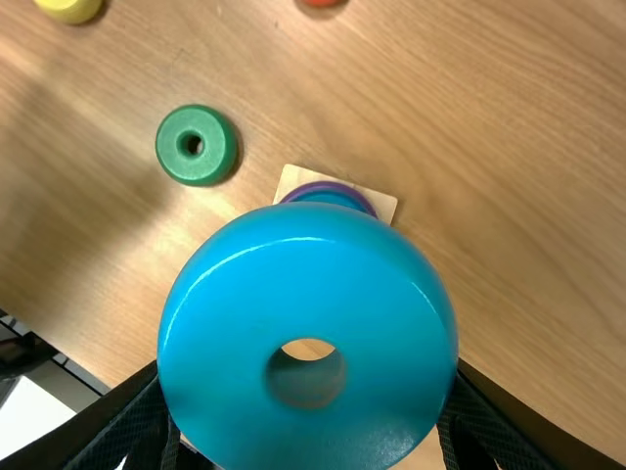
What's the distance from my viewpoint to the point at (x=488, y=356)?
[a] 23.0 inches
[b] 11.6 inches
b
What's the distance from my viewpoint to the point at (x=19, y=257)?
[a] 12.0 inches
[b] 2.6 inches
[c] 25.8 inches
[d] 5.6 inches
a
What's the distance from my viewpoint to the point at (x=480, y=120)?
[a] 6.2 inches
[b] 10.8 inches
b
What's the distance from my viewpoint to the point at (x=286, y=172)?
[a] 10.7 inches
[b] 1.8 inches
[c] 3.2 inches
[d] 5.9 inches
a
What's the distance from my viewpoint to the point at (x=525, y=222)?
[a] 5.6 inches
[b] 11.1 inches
b
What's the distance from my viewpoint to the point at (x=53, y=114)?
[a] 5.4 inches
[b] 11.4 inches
b
